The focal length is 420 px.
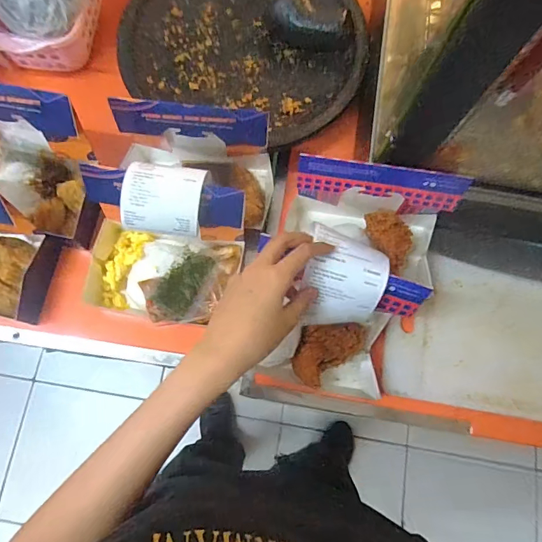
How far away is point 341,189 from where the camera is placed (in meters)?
0.48

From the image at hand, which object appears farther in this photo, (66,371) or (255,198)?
(66,371)

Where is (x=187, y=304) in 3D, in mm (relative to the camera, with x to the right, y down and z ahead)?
(-102, 41, 511)

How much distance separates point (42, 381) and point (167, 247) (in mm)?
1151

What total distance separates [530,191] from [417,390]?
271 millimetres

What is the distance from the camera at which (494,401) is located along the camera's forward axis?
1.787 feet

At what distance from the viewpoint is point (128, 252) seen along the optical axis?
0.53m

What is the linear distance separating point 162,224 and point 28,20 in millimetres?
375

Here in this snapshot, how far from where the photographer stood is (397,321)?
22.27 inches

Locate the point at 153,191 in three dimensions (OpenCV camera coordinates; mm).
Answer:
(-120, -81, 425)

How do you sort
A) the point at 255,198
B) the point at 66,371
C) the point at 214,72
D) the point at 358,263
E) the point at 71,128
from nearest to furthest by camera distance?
1. the point at 358,263
2. the point at 71,128
3. the point at 255,198
4. the point at 214,72
5. the point at 66,371

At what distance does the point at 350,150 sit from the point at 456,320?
0.913ft

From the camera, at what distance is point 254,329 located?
345 millimetres

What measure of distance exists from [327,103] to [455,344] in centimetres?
37.0

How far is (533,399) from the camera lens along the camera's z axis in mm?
540

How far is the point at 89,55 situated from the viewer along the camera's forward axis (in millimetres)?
652

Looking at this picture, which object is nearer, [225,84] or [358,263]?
[358,263]

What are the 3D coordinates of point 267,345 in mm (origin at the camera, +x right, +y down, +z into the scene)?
(-4, 62, 353)

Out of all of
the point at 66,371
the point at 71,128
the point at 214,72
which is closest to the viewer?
the point at 71,128

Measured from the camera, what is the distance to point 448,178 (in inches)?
17.48

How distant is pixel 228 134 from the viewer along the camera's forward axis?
1.592ft

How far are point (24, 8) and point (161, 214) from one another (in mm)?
382

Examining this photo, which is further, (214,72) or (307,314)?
(214,72)
